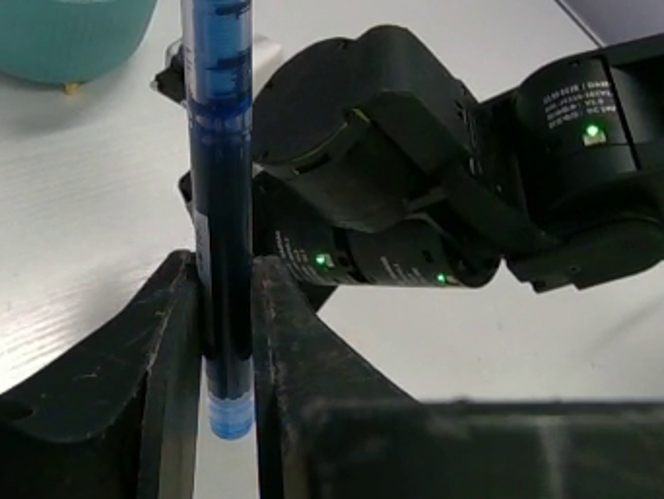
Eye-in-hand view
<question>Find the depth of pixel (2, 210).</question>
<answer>0.441 m</answer>
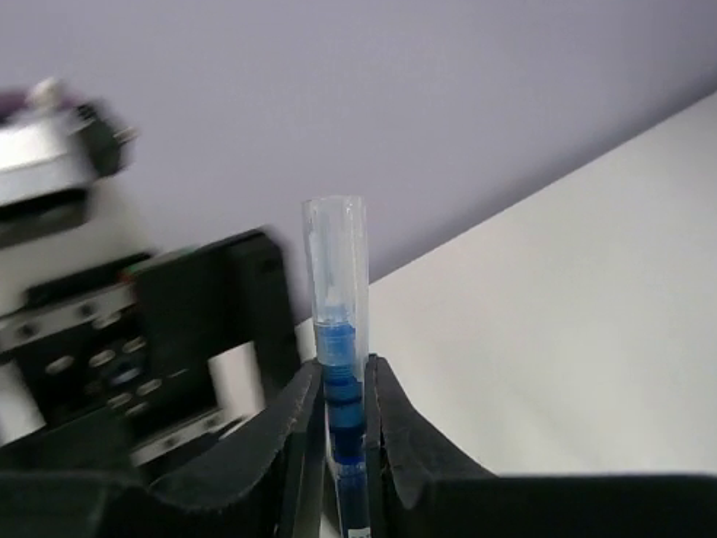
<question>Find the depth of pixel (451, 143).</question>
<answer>0.680 m</answer>
